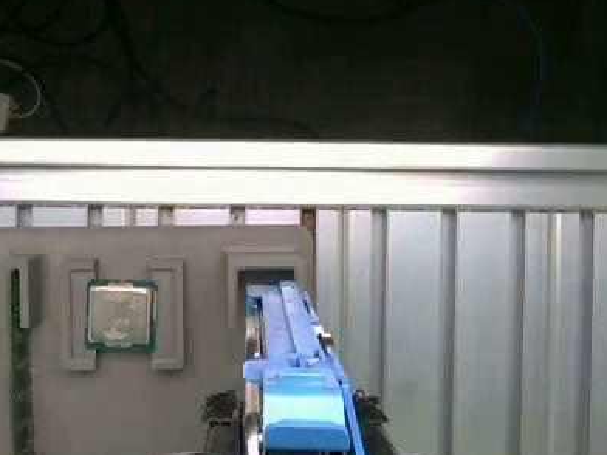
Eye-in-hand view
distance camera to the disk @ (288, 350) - 162 mm
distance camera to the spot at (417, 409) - 361 mm
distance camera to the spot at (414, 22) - 1184 mm
